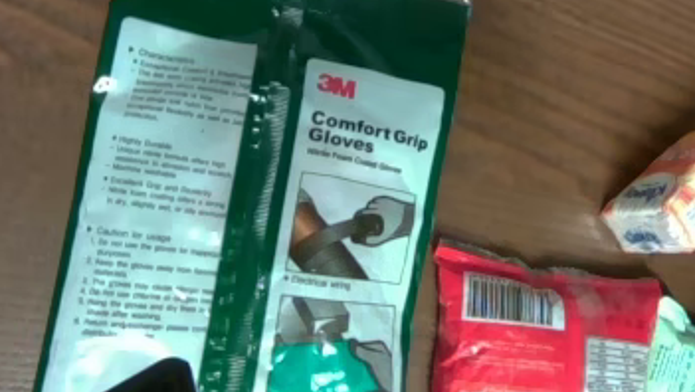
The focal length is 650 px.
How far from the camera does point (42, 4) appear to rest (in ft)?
0.85

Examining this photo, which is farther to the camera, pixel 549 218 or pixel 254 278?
pixel 549 218

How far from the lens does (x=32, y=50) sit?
0.26 metres

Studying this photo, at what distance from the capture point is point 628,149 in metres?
0.31

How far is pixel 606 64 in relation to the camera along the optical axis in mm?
308

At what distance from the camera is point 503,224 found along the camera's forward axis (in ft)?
0.96

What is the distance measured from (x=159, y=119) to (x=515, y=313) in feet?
0.52

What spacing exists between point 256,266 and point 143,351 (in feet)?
0.16

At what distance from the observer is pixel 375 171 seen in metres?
0.27

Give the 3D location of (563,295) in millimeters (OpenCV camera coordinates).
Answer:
(93, 44, 269)

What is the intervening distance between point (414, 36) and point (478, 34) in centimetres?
3.8

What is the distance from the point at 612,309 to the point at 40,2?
261mm

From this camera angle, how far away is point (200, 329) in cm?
25.5

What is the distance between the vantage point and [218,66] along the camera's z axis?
258mm

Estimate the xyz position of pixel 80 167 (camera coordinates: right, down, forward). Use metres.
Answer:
(-0.095, -0.011, 0.253)

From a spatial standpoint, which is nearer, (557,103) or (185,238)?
(185,238)

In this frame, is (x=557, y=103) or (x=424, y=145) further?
(x=557, y=103)

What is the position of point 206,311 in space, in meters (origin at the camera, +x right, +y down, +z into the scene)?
(-0.051, 0.043, 0.255)

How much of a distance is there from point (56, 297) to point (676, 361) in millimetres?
257

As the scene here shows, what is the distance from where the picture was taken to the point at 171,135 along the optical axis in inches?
10.04

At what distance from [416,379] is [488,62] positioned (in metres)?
0.15
